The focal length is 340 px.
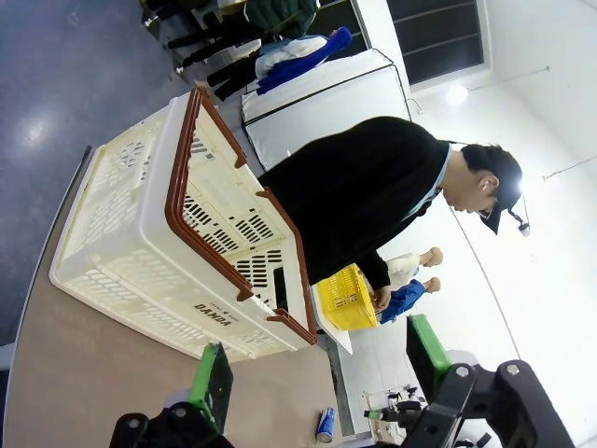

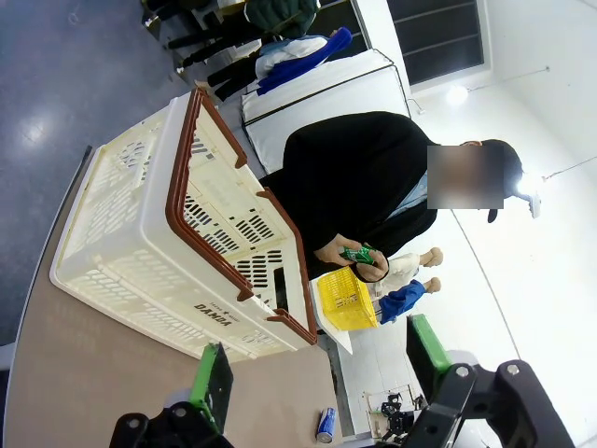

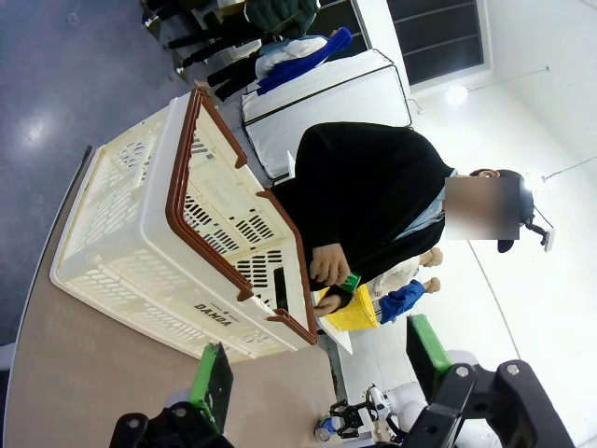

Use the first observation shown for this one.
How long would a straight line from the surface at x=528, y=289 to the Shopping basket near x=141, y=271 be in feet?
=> 12.0 feet
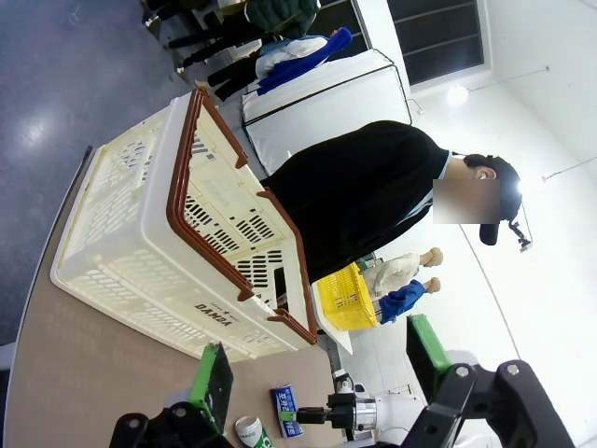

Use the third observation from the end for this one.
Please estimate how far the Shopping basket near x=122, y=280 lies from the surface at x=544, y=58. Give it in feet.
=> 15.2 feet
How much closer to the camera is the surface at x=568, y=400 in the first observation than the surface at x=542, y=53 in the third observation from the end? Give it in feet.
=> 1.8 feet
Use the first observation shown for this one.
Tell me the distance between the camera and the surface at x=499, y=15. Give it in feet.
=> 10.7 feet
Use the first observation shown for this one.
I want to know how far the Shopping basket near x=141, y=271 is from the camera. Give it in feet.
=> 1.1 feet
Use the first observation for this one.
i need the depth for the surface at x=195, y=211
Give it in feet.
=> 2.0 feet
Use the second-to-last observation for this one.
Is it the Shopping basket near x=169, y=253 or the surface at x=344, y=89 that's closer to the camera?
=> the Shopping basket near x=169, y=253
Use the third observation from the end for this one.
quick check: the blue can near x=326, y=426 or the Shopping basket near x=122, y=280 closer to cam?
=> the Shopping basket
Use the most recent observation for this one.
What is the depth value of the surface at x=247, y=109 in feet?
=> 11.5 feet
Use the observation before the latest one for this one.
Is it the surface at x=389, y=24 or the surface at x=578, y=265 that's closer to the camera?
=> the surface at x=578, y=265
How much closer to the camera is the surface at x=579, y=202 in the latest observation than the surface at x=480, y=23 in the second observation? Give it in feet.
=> 2.1 feet
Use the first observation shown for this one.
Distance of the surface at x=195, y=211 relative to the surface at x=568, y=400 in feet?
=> 12.1 feet
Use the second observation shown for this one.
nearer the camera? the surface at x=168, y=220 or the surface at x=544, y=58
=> the surface at x=168, y=220
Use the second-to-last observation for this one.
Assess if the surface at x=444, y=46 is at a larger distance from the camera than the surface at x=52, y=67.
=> yes
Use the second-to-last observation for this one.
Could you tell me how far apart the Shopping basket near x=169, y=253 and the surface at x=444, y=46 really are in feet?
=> 16.9 feet
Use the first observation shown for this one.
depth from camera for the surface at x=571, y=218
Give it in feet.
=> 9.8 feet
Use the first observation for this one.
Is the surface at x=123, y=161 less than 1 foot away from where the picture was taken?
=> no
